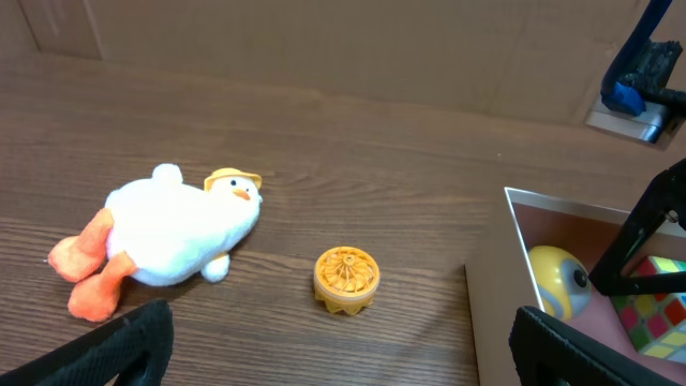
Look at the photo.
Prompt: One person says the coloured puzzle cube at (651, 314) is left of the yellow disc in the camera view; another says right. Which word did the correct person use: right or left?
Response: Right.

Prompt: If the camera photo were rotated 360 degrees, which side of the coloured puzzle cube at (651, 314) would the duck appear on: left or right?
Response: Left.

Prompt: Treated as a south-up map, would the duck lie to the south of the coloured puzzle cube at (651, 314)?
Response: Yes.

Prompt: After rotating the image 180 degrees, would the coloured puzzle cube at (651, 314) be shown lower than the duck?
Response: No.

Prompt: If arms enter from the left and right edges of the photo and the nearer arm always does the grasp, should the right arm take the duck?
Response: No.

